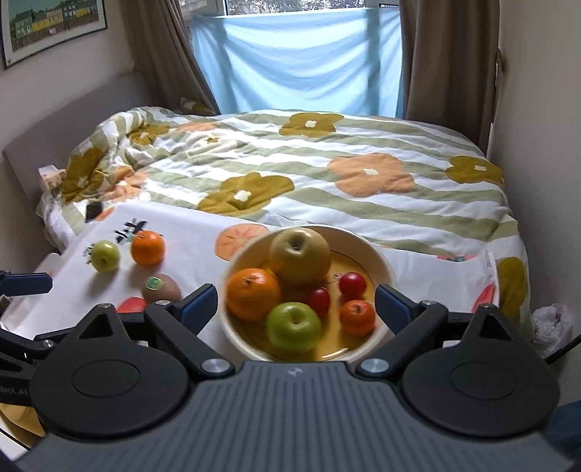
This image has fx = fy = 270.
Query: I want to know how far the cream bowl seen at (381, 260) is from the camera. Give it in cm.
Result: 30.4 cm
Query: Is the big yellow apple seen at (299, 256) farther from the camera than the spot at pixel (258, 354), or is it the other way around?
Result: the big yellow apple seen at (299, 256)
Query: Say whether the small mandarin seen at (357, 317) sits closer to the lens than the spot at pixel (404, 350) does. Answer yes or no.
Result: no
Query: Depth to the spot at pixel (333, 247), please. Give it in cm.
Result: 35.5 cm
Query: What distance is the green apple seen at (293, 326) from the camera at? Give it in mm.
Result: 232 mm
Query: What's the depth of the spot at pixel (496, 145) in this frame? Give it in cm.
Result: 98.8 cm
